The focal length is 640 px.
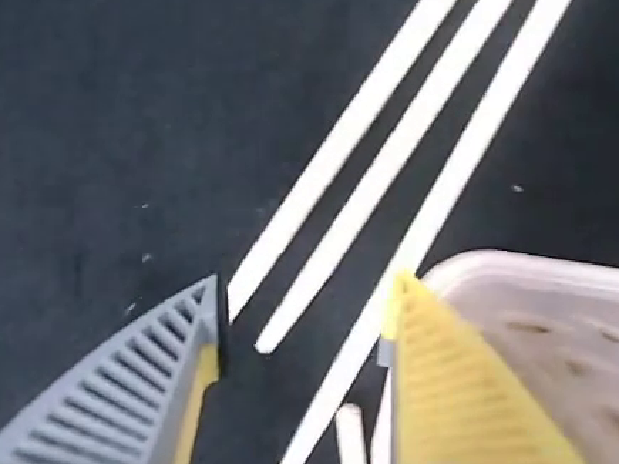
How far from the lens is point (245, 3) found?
0.137 meters

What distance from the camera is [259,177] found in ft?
0.484

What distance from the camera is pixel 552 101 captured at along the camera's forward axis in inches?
5.76

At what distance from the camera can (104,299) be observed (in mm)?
154

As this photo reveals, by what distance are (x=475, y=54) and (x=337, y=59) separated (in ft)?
0.100

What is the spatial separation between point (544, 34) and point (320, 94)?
0.165 feet

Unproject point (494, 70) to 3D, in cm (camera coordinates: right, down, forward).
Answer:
(4.1, -3.6, 14.4)

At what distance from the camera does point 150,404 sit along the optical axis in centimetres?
9.8

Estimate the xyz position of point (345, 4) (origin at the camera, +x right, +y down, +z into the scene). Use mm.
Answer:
(8, -49, 138)

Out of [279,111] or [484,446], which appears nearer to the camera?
[484,446]

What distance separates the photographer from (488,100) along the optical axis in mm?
145

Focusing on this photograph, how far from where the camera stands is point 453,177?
0.491ft

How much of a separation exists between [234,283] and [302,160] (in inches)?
1.35

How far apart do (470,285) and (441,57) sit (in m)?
0.053

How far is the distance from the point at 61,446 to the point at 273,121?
0.083 meters

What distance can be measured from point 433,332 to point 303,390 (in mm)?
56

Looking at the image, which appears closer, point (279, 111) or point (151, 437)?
point (151, 437)

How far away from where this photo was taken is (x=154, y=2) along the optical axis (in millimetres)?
136

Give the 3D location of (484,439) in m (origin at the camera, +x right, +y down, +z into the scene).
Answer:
(0.024, 0.029, 0.092)

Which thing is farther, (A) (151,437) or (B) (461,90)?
(B) (461,90)

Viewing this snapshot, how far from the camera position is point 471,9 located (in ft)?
0.459
